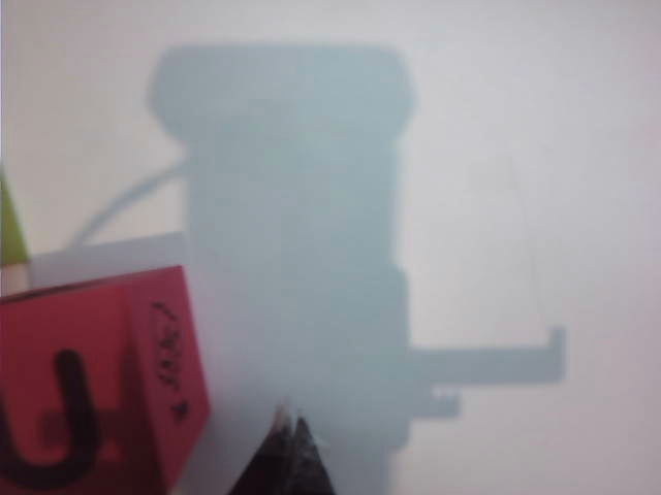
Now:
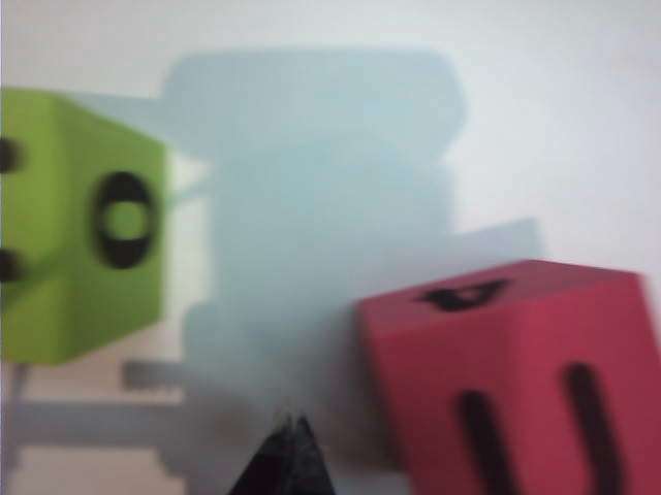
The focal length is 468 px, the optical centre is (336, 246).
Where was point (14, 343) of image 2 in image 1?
out of view
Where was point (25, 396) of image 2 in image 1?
out of view
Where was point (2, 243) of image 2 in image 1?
out of view
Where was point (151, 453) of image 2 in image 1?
out of view
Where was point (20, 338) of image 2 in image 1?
out of view
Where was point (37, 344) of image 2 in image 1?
out of view
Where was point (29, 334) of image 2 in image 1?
out of view
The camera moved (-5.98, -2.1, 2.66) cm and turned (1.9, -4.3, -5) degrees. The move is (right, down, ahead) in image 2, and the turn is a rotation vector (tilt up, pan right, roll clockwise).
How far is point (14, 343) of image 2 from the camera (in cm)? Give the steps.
Same point in image 1: out of view, so can't triangulate
Depth by eye: about 8.5 cm
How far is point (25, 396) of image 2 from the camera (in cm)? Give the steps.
Same point in image 1: out of view, so can't triangulate
Depth by eye: about 13.7 cm
